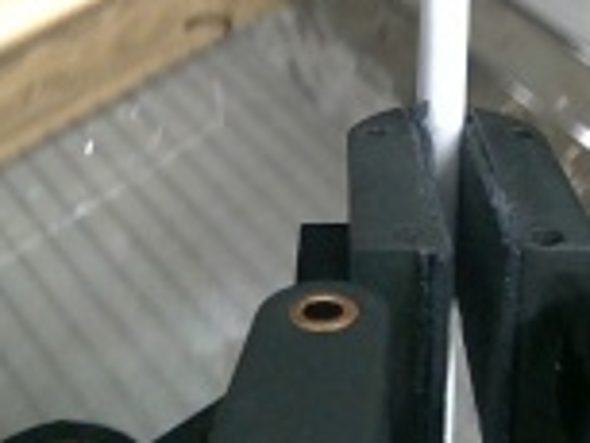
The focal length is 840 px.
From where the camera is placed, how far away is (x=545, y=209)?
3.28 inches

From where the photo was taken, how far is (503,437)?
8.4 cm

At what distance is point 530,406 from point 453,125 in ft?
0.14

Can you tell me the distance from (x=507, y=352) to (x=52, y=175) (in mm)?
235

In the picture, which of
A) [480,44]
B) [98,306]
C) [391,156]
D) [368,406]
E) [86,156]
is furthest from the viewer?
[86,156]

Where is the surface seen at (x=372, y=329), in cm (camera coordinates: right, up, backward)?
(0.7, -0.9, -7.1)

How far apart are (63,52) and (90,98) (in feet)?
0.07

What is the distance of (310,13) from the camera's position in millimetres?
268

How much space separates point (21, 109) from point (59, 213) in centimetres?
4.2

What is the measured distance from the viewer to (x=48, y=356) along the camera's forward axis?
0.26 m

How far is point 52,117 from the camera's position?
301mm

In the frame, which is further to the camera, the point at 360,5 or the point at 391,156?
the point at 360,5

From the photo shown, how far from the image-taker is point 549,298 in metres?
0.08

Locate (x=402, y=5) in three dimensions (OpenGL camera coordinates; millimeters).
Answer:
(30, 60, -225)

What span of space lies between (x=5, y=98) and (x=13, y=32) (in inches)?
0.95

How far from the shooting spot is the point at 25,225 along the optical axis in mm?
280

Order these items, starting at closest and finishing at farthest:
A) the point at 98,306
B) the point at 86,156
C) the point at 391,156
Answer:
the point at 391,156 → the point at 98,306 → the point at 86,156

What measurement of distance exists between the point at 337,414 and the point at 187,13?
27.2 centimetres

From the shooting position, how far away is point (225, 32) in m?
0.32

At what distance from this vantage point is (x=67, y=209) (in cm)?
28.3

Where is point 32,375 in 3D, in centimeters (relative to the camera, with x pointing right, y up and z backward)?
(-7.5, -4.4, -25.5)

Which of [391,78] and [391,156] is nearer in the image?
[391,156]
